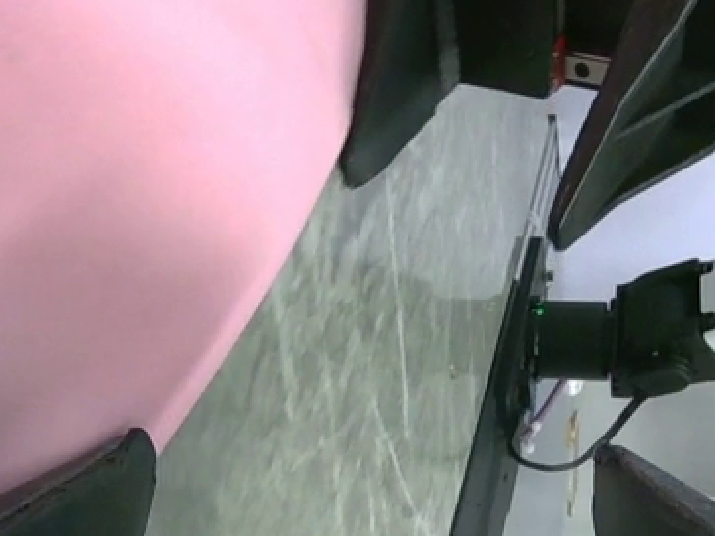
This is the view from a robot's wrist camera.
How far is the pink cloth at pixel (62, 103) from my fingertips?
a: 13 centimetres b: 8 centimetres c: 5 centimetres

b

